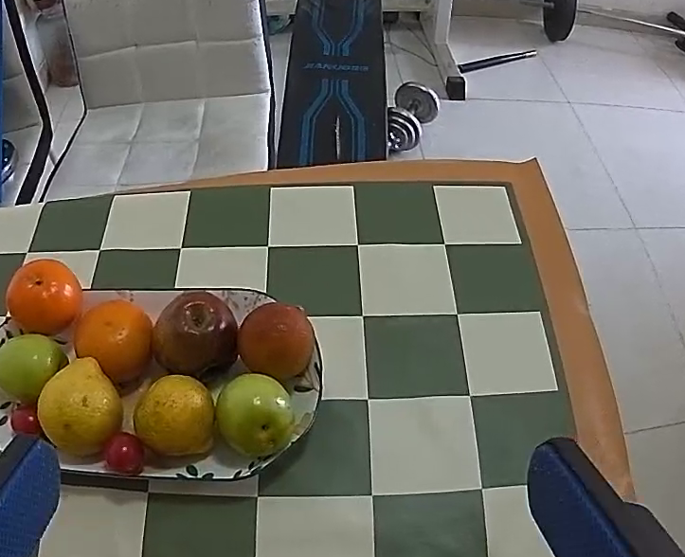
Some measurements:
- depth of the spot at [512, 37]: 217.9 centimeters
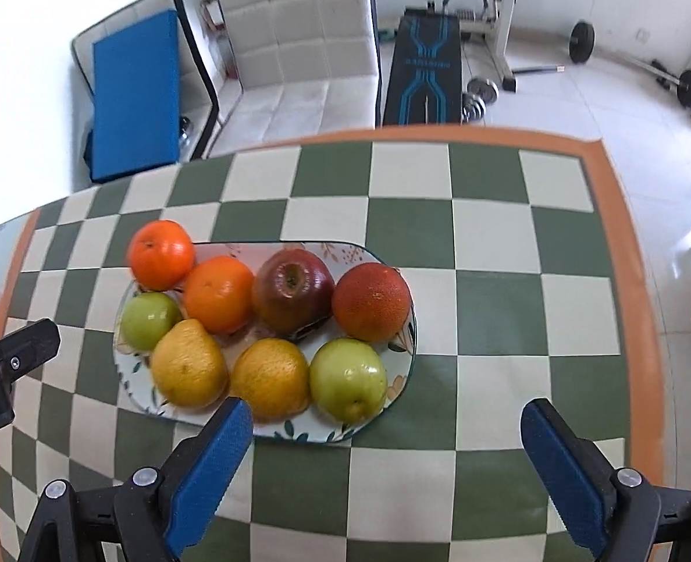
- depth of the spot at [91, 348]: 32.6 centimeters
